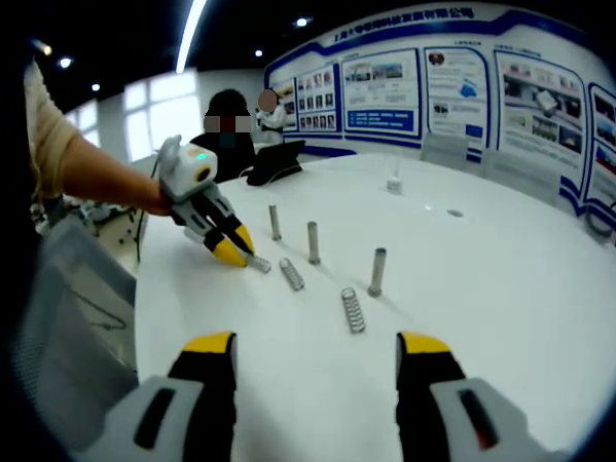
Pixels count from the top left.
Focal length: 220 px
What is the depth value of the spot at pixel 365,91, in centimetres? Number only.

221.8

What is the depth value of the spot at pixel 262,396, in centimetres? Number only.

13.2

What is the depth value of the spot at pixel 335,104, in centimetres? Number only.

269.6

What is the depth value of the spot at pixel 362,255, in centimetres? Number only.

29.7

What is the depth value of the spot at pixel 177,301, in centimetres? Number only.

23.0

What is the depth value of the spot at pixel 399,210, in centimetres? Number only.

42.4

